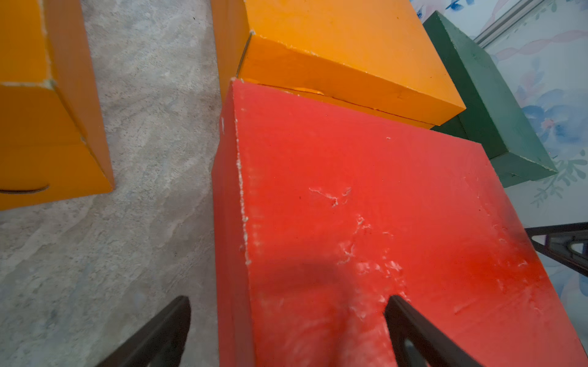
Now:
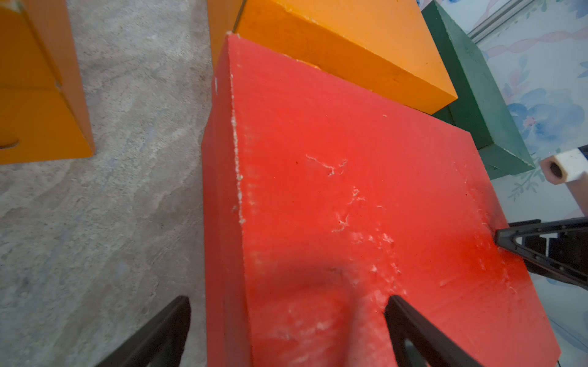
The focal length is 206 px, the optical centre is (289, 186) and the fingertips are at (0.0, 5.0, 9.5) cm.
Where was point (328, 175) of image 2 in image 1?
[331, 206]
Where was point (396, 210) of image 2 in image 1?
[404, 235]
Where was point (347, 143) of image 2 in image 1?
[351, 172]
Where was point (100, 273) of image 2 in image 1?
[119, 303]
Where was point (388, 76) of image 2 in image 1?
[391, 94]
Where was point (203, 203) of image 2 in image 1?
[214, 230]
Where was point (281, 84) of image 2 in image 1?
[284, 120]
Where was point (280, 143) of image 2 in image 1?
[284, 180]
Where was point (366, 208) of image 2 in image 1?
[372, 236]
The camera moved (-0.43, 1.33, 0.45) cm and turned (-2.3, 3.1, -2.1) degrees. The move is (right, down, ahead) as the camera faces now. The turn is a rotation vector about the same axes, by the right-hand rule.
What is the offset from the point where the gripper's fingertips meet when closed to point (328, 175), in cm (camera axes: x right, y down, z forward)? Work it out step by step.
Match in image 1: (331, 206)
Lens distortion: small, but non-square pixels can throw off triangulation
Depth by eye ≈ 12.2 cm
Right of the camera = (x − centre x) × depth / focal length = (328 − 289) × 12.2 / 206 = 2.3 cm
Down from the camera = (y − centre y) × depth / focal length = (175 − 186) × 12.2 / 206 = -0.7 cm
Offset = (right, down, depth) − fingertips = (2.3, -0.7, 12.2) − (0.0, 5.0, 9.5) = (2.3, -5.7, 2.7) cm
Between the fingers? no
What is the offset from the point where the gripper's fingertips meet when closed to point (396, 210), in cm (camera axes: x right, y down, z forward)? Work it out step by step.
Match in image 1: (404, 235)
Lens distortion: small, but non-square pixels can throw off triangulation
Depth by eye ≈ 14.7 cm
Right of the camera = (x − centre x) × depth / focal length = (396 − 289) × 14.7 / 206 = 7.6 cm
Down from the camera = (y − centre y) × depth / focal length = (210 − 186) × 14.7 / 206 = 1.7 cm
Offset = (right, down, depth) − fingertips = (7.6, 1.7, 14.7) − (0.0, 5.0, 9.5) = (7.6, -3.3, 5.2) cm
Between the fingers? no
